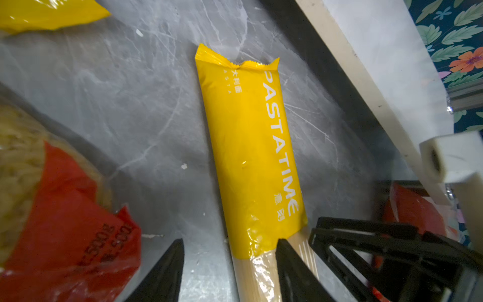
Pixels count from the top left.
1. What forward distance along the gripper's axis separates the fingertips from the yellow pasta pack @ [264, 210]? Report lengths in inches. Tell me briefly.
Estimated 1.6 inches.
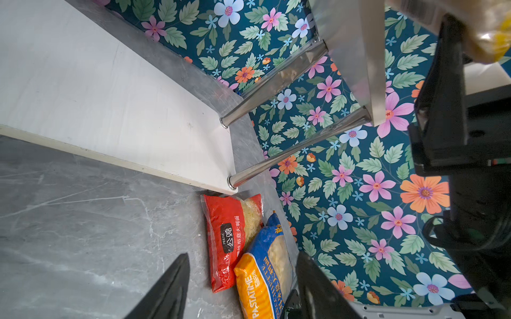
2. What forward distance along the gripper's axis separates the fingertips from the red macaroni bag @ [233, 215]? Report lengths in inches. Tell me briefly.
Estimated 8.8 inches.
